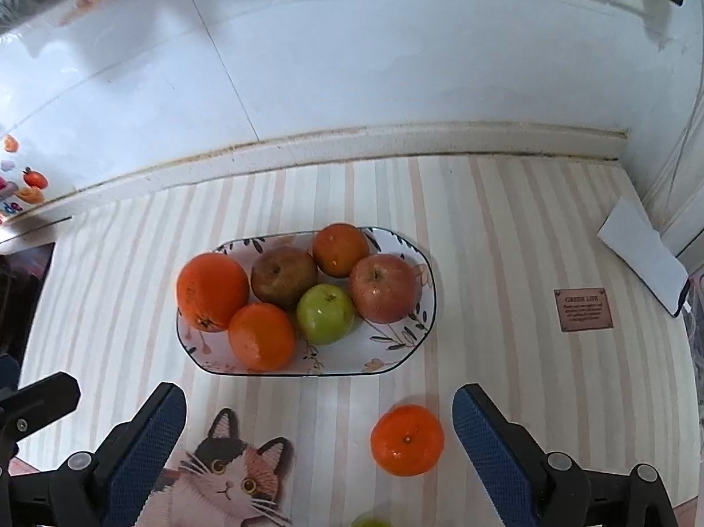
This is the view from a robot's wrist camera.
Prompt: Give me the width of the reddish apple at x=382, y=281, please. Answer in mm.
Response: 58 mm

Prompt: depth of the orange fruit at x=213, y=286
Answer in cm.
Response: 32.3 cm

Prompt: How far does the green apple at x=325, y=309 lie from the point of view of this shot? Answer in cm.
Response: 30.3 cm

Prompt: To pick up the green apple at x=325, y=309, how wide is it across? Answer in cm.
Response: 5.1 cm

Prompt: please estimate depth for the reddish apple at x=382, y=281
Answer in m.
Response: 0.295 m

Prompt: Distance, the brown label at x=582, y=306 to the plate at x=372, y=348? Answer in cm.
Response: 23.9 cm

